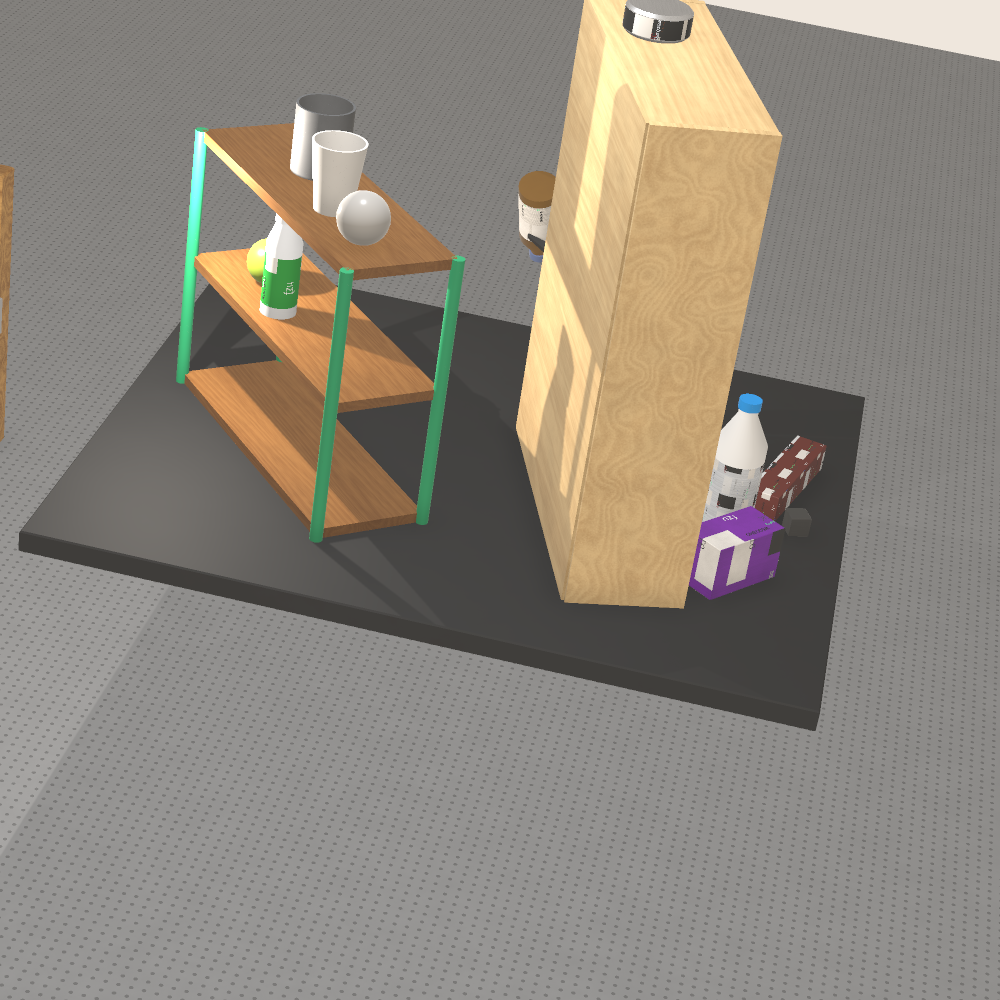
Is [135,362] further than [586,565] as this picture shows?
Yes

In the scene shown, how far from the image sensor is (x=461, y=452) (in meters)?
3.29

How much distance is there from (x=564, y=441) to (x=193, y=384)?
0.59 meters

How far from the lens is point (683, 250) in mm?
2763

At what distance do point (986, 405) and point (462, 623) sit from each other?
2690 mm

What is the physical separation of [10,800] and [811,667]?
137.1cm

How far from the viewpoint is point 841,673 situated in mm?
4304

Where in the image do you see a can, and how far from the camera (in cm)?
[658, 20], 290.7 cm

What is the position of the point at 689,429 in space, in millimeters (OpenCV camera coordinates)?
(228, -85, 2887)

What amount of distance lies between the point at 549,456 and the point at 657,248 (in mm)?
450

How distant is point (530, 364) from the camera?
3.29 m

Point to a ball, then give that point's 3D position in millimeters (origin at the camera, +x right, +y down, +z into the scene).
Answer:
(363, 218), at (-164, -339, 2880)

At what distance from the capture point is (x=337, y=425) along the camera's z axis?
3.28 meters

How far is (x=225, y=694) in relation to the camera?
3988 millimetres

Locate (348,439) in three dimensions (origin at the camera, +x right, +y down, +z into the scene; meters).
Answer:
(-0.206, -0.082, 3.251)

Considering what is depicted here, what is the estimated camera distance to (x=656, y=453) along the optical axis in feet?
9.51

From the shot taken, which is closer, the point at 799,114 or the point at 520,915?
the point at 520,915

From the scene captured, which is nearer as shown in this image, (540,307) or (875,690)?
(540,307)

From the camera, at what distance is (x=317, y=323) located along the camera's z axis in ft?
10.28
